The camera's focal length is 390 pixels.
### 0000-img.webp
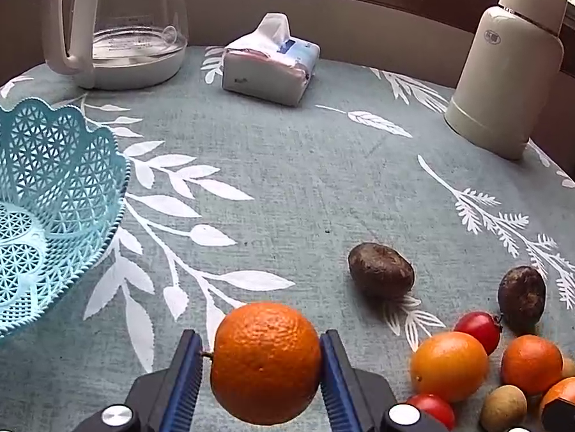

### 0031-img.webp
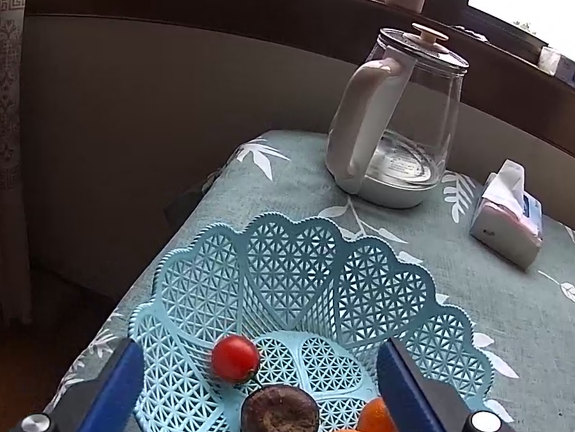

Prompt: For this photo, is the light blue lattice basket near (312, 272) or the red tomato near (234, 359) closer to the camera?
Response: the red tomato

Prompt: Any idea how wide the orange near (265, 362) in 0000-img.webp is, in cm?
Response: about 3.0cm

